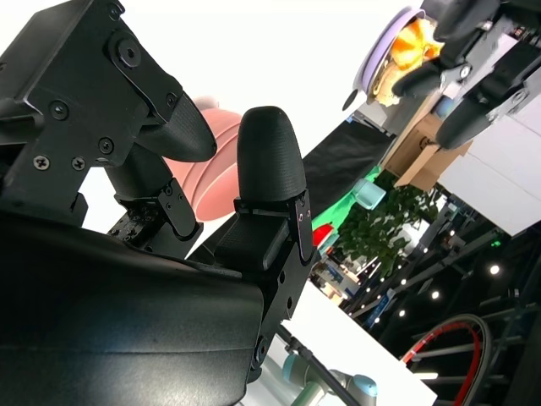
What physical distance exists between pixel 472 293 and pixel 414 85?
453.0 centimetres

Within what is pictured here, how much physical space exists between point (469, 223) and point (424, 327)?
1.637 metres

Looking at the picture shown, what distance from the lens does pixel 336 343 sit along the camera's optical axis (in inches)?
86.48

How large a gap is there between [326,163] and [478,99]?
822 mm

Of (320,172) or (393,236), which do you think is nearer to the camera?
(320,172)

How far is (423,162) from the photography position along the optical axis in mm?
1943

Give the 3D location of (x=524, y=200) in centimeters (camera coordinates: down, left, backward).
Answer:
(-2.6, -160.1, -209.6)

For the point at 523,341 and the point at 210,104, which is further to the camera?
the point at 523,341

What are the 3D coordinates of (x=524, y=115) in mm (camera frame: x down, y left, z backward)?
(-490, -1377, -1802)

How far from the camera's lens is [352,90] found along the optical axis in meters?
0.735

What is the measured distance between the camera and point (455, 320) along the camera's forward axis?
3.743m

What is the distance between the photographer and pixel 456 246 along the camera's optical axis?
15.694 ft

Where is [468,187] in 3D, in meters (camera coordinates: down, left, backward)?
(-0.122, -1.346, -2.274)

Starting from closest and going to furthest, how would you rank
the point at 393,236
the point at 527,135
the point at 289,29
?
1. the point at 289,29
2. the point at 527,135
3. the point at 393,236

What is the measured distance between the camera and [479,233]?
466.5 centimetres

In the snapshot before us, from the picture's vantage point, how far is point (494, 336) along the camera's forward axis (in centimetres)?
317.4

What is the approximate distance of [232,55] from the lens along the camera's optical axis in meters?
0.332

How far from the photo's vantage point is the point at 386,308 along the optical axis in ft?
16.675

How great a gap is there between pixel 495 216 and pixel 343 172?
1.841m

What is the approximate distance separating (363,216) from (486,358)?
5.858 ft

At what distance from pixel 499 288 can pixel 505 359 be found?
96.8 centimetres

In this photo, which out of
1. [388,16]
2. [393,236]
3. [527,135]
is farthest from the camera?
[393,236]

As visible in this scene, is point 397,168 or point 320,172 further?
point 397,168
